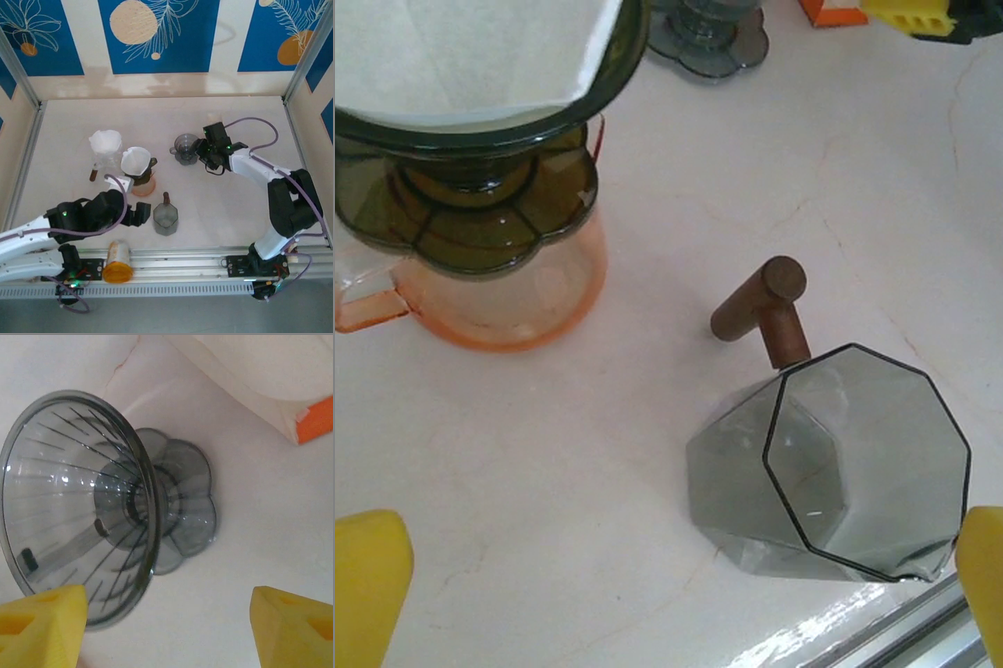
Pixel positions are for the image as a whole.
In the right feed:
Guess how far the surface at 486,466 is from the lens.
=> 25.2 centimeters
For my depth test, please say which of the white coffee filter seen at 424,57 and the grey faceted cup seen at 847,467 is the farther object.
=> the grey faceted cup
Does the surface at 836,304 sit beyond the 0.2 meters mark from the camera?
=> yes
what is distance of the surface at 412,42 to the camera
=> 16.6 centimeters
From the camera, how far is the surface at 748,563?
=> 24.5 centimeters
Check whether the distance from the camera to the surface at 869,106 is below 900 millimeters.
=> yes
